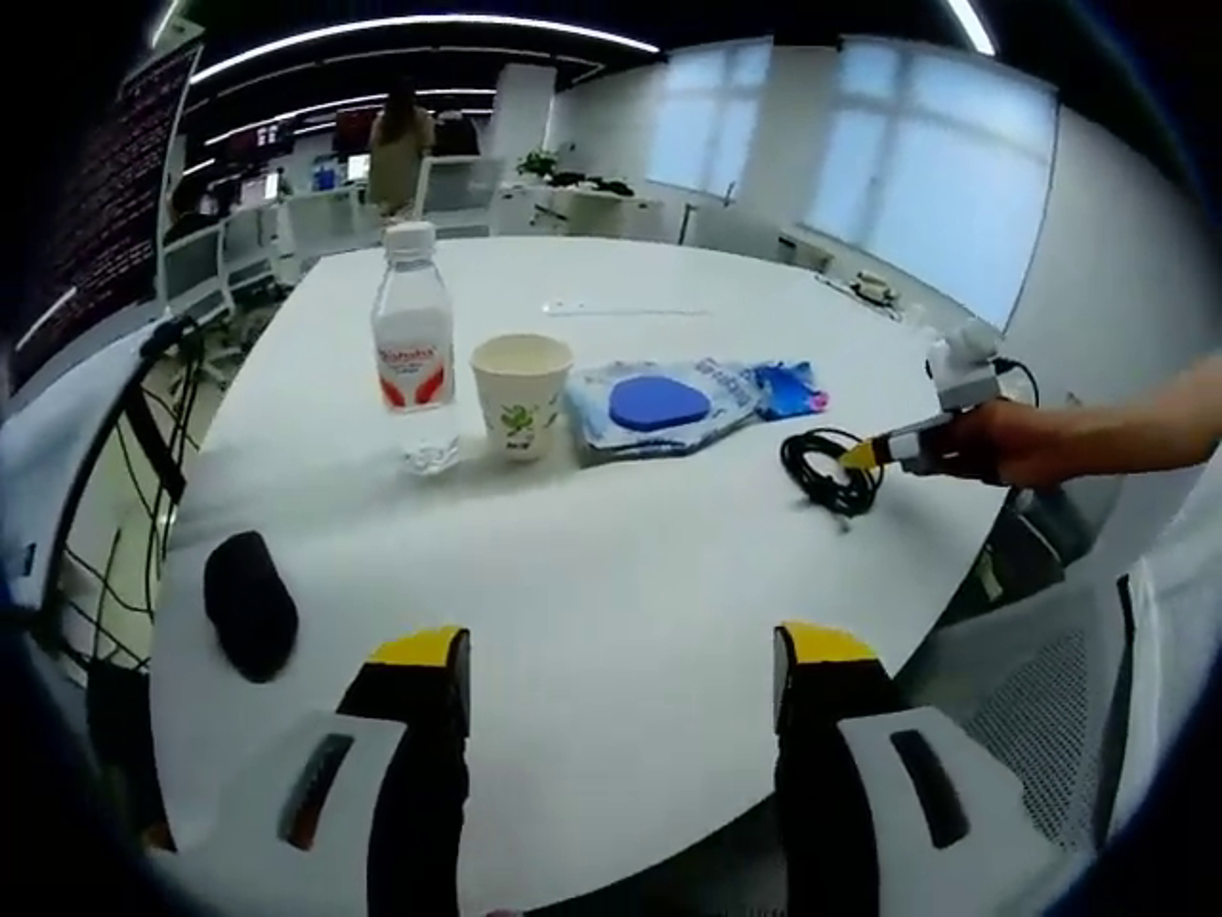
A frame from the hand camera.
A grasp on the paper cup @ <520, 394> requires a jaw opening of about 6 cm.
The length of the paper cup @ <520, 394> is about 10 cm.
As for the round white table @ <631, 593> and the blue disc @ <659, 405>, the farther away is the blue disc.
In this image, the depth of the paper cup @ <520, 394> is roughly 26 cm.
